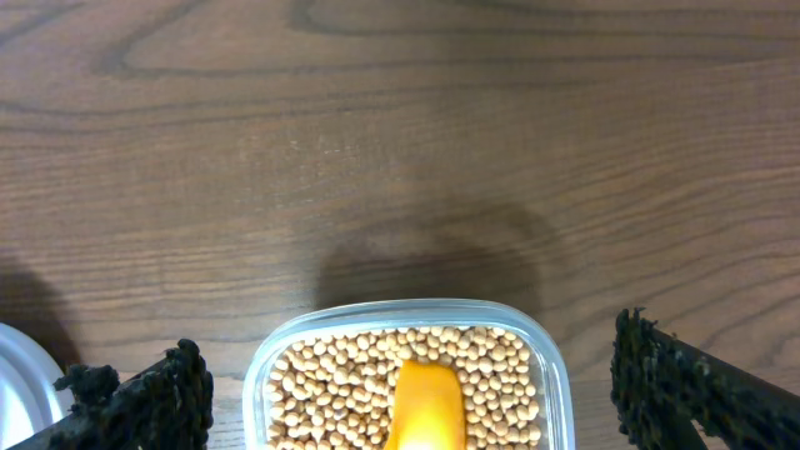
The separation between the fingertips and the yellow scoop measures 0.111 m.
